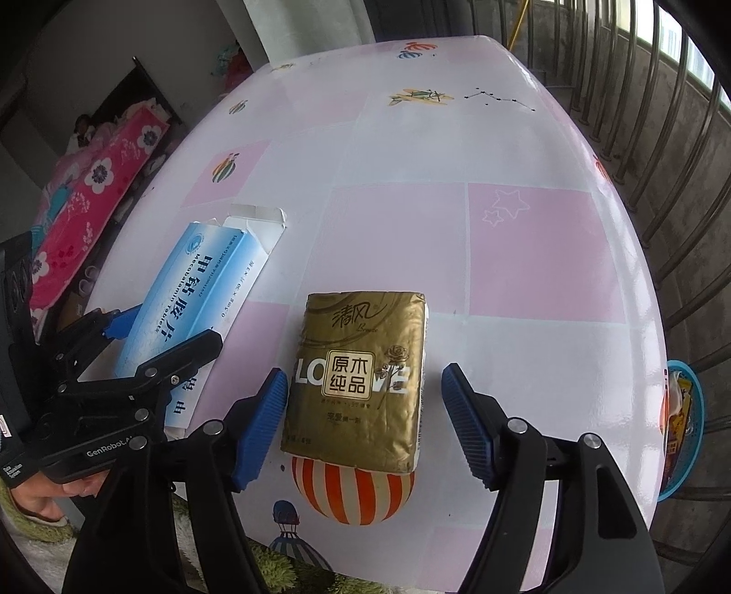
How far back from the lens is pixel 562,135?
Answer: 172mm
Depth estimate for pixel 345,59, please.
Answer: 382mm
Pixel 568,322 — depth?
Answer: 114mm
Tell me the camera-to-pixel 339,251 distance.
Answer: 168mm
